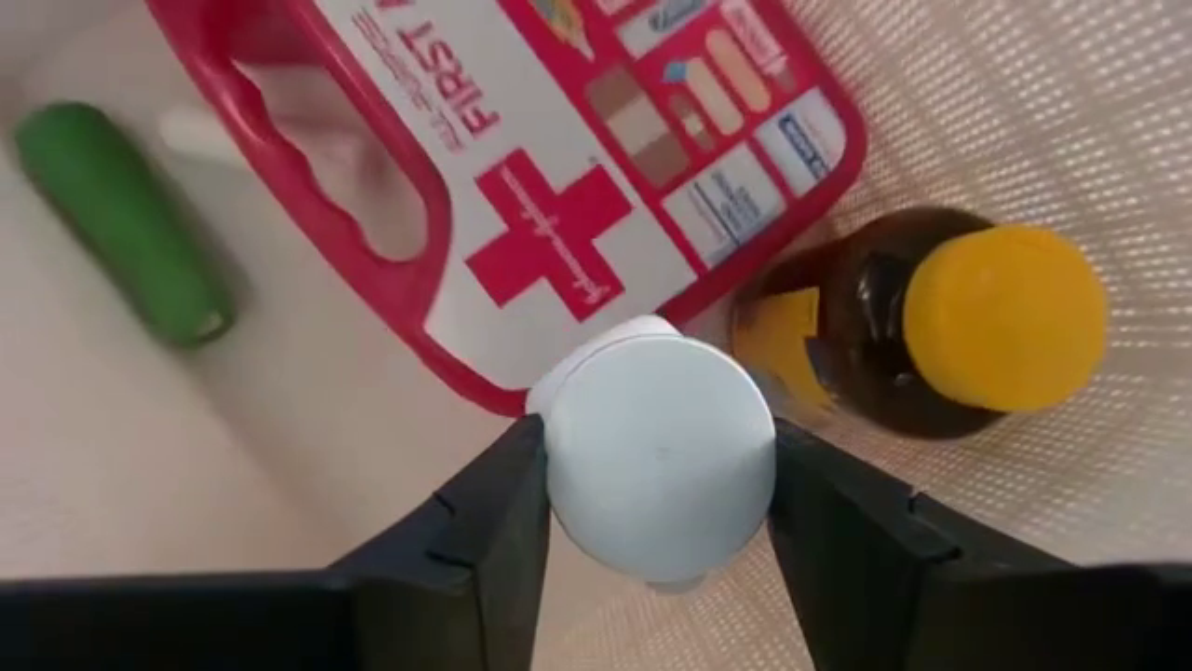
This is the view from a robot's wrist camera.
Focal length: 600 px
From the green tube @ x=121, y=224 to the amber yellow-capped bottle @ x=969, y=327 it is 29 cm.
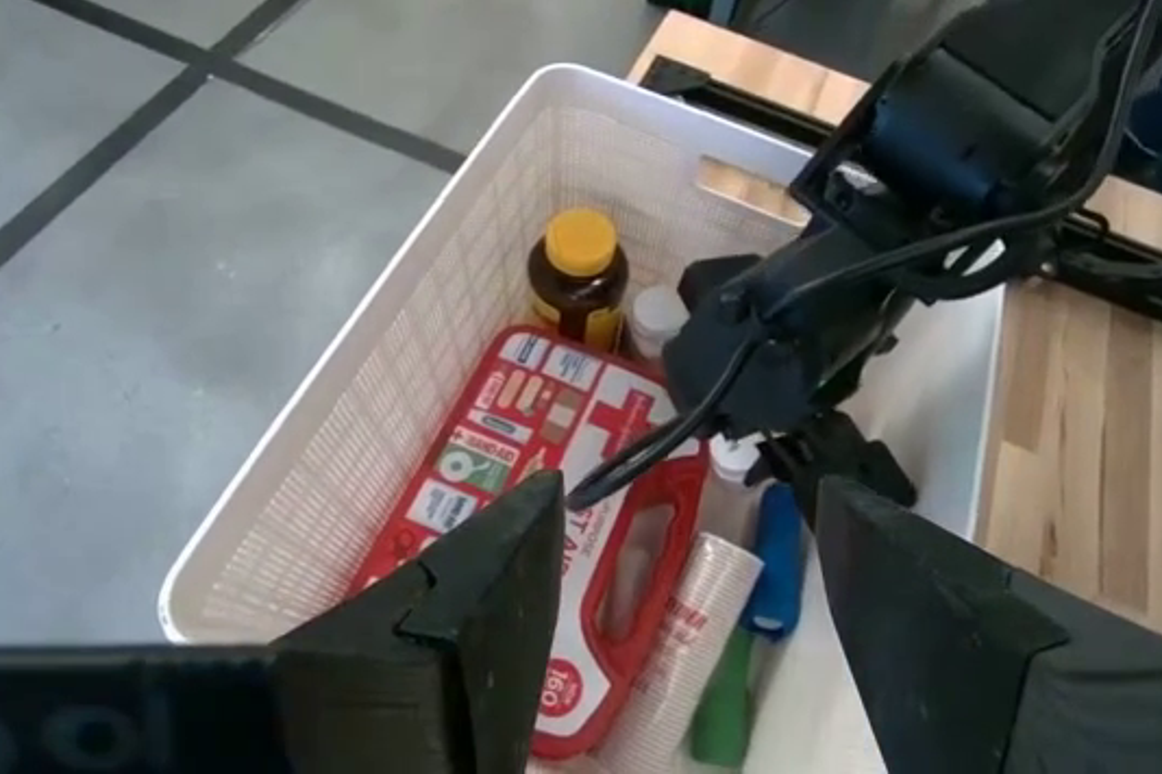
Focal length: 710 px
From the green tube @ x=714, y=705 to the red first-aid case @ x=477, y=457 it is 21 cm.
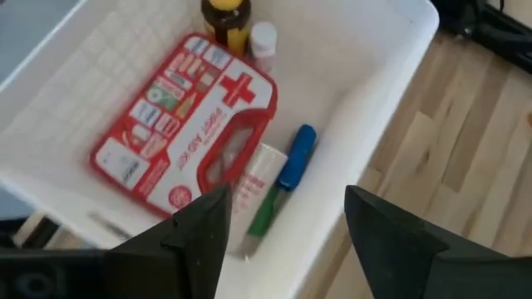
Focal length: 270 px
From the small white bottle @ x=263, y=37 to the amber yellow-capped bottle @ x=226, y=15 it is 6 cm.
